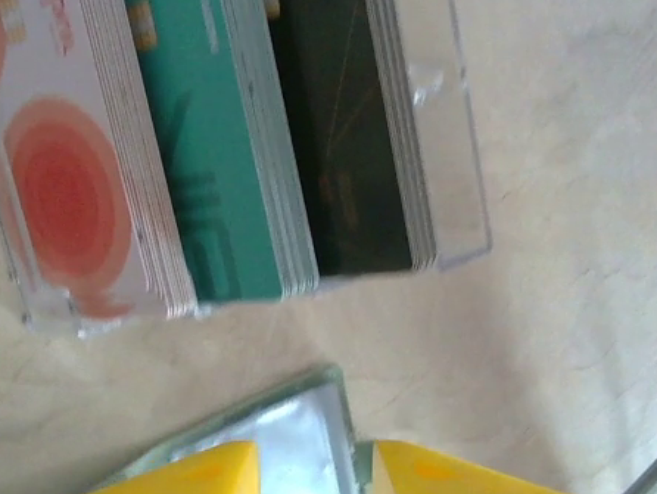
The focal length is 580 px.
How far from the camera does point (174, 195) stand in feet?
0.510

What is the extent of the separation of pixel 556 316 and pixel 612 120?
170 millimetres

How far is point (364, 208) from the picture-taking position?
14.8 cm

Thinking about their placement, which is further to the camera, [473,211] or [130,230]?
[473,211]

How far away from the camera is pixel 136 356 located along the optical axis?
197mm

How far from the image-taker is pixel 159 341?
0.203m

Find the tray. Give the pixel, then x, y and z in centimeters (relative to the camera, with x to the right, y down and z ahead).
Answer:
[455,118], at (6.9, -7.0, 31.8)

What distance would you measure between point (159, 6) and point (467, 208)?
0.220m

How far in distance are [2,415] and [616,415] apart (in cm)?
43.1

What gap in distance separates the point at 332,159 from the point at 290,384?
4.81 inches

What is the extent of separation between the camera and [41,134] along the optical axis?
15.1 cm

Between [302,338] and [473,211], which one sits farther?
[473,211]

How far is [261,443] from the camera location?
0.219 m

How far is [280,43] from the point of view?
14.9 centimetres

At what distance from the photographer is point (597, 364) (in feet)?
1.402

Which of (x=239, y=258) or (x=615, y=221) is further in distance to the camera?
(x=615, y=221)

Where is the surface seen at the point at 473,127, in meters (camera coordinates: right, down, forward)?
(0.079, -0.065, 0.319)

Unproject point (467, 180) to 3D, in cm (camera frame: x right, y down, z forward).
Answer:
(7.7, -3.7, 32.5)
